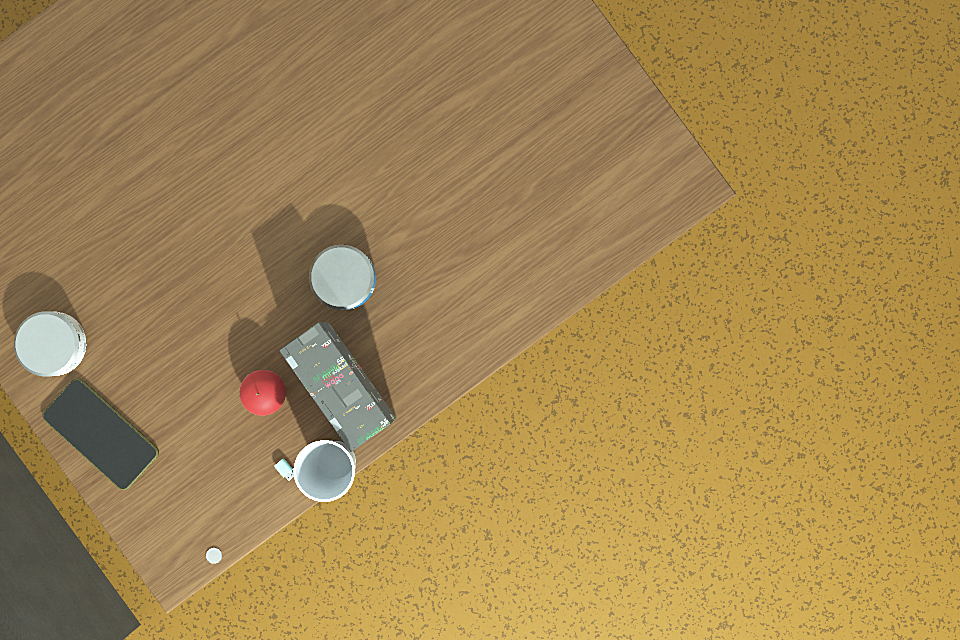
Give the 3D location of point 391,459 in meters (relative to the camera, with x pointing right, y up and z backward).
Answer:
(-0.168, -0.265, -2.051)

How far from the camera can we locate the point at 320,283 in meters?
1.403

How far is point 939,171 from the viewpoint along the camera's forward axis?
2056mm

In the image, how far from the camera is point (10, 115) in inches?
56.74

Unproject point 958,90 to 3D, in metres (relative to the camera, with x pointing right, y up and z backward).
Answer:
(0.911, 0.437, -2.057)

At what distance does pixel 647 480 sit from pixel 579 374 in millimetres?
239

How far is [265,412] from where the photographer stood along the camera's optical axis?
4.573 feet

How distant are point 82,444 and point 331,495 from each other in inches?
13.98

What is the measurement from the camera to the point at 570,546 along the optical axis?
6.720 feet

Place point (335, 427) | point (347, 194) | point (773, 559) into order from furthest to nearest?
point (773, 559) → point (347, 194) → point (335, 427)

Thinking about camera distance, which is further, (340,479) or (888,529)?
(888,529)

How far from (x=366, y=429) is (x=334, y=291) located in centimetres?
18.9

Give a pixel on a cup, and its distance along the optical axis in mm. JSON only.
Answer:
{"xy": [325, 470], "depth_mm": 1431}

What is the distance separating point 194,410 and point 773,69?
4.183 feet

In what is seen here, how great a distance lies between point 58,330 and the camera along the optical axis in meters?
1.403

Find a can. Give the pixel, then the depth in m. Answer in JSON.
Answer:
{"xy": [50, 343], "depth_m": 1.402}

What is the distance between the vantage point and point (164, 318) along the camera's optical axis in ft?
4.716

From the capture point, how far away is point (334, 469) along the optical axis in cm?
143.1
